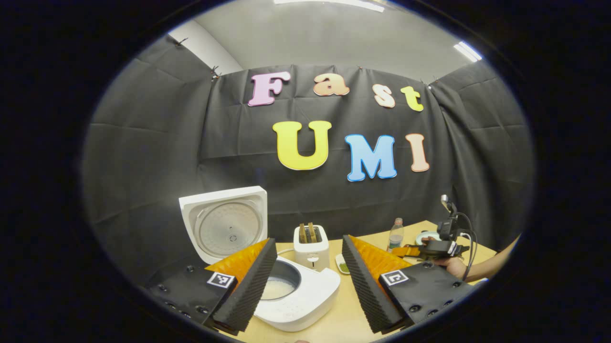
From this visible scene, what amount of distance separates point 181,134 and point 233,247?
78.7 centimetres

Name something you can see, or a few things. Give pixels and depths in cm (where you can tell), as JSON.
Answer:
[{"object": "pot", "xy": [279, 287], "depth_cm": 39.0}, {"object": "white rice cooker", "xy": [305, 297]}]

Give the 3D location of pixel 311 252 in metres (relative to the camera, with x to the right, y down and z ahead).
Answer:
(0.021, 0.333, 0.500)

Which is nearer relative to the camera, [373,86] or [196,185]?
[196,185]

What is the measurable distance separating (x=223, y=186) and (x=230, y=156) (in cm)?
21.9

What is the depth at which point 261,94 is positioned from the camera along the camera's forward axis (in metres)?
0.89

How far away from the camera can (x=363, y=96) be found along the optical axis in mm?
895

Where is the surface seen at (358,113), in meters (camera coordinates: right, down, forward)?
(0.350, -0.458, 0.902)

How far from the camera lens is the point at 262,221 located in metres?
0.47

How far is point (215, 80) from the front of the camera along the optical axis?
2.747 ft

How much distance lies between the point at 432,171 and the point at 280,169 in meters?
1.15

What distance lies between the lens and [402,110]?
89.3cm

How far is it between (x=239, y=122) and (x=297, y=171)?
530 millimetres

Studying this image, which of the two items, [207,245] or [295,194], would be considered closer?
[207,245]

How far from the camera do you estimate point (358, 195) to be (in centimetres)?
91.2

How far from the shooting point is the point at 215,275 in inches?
2.45

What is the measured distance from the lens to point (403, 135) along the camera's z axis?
89.6 cm
